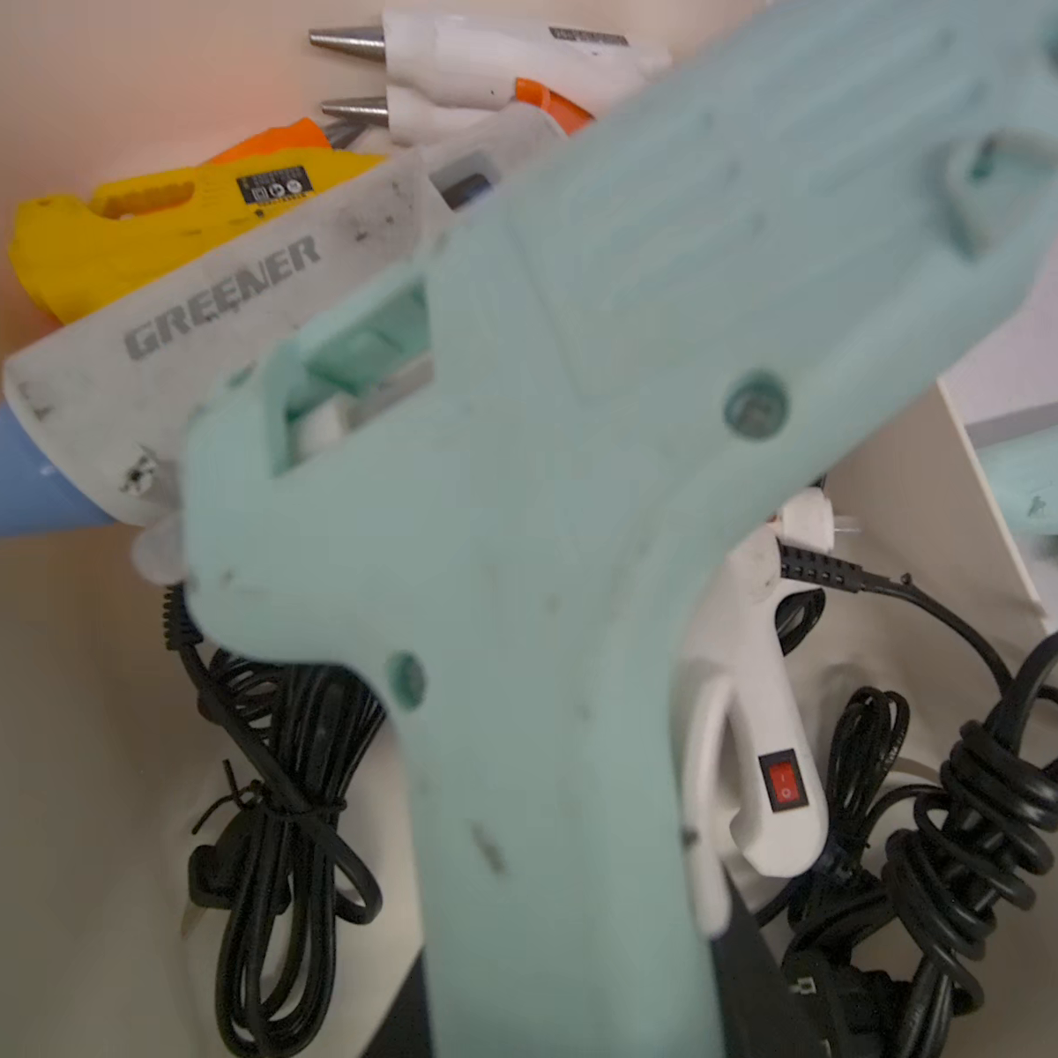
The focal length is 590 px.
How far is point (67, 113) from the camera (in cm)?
16.9
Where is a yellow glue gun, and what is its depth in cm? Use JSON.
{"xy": [146, 231], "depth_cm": 15.9}
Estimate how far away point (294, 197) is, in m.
0.169
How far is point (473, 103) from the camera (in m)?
0.196
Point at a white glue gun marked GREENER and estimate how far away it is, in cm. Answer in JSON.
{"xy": [221, 310], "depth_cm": 12.1}
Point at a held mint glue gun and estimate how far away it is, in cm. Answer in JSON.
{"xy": [578, 412], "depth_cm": 5.6}
